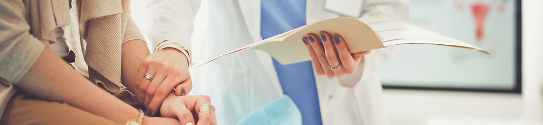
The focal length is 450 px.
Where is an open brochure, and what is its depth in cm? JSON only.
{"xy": [352, 38], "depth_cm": 67.5}
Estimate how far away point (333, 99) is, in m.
1.01
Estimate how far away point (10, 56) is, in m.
0.44
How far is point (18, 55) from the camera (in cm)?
44.3
